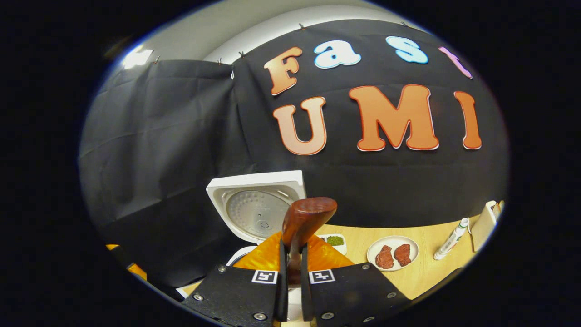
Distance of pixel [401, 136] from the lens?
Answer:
0.440 meters
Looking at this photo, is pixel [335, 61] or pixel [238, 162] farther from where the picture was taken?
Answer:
pixel [238, 162]
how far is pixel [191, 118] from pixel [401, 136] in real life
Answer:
1.131 meters
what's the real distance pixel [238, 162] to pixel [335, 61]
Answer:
0.868 meters
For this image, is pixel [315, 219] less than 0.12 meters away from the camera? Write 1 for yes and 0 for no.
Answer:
1
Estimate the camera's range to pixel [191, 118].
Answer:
0.720 meters
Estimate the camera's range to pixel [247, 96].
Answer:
0.789 meters
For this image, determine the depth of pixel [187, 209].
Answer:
0.716 meters
